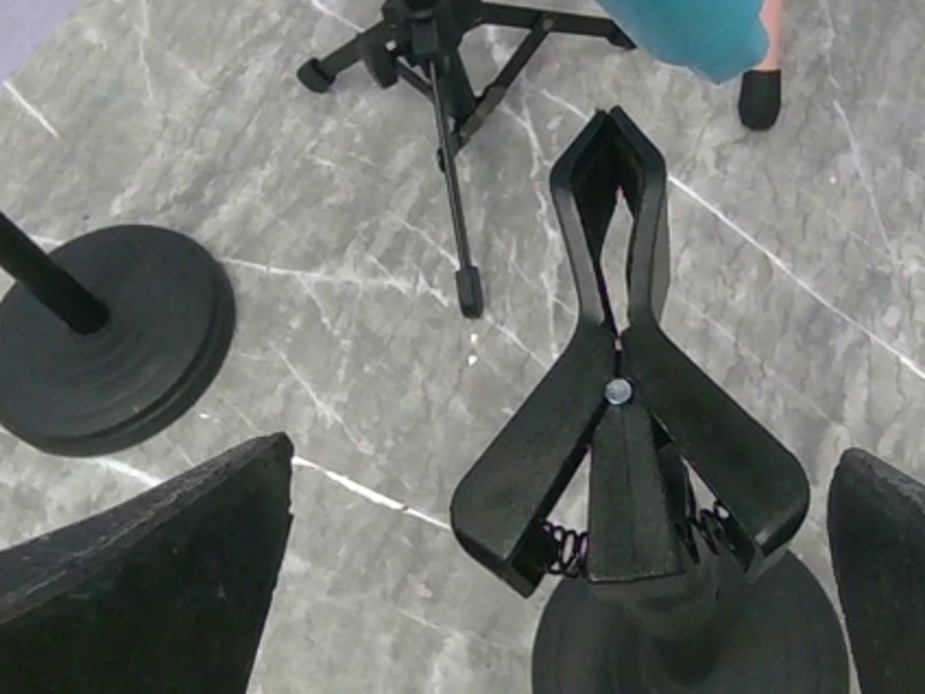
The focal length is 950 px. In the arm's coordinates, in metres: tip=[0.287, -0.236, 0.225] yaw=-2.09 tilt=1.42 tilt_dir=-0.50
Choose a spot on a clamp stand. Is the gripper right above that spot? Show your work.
Clamp stand: pixel (690, 653)
Going straight down, the gripper lands at: (557, 465)
Gap right in the picture ~ 0.010 m
Gap up in the picture ~ 0.011 m (measured in the arm's xy plane; from this camera angle, the point appears below the landing spot)
Picture right, in the arm's axes = (cos(yaw), sin(yaw)) = (cos(-2.09), sin(-2.09)) = (-0.496, -0.868)
Picture up, in the arm's axes = (-sin(yaw), cos(yaw)) = (0.868, -0.496)
Move = gap right * picture right + gap up * picture up = 0.010 * (-0.496, -0.868) + 0.011 * (0.868, -0.496) = (0.005, -0.014) m
New position = tip + move = (0.287, -0.236) + (0.005, -0.014) = (0.292, -0.250) m
Distance to move = sqrt(0.005**2 + (-0.014)**2) = 0.015 m
Lined up (within 0.02 m)? 0.015 < 0.02, so yes
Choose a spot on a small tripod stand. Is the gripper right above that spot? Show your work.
Small tripod stand: pixel (409, 44)
Going straight down, the gripper lands at: (557, 465)
Gap right in the picture ~ -0.094 m
Gap up in the picture ~ 0.249 m
Picture right, in the arm's axes = (cos(yaw), sin(yaw)) = (cos(-2.09), sin(-2.09)) = (-0.496, -0.868)
Picture up, in the arm's axes = (-sin(yaw), cos(yaw)) = (0.868, -0.496)
Move = gap right * picture right + gap up * picture up = -0.094 * (-0.496, -0.868) + 0.249 * (0.868, -0.496) = (0.263, -0.042) m
New position = tip + move = (0.287, -0.236) + (0.263, -0.042) = (0.550, -0.278) m
Distance to move = sqrt(0.263**2 + (-0.042)**2) = 0.266 m
Lined up (within 0.02 m)? 0.266 >= 0.02, so no
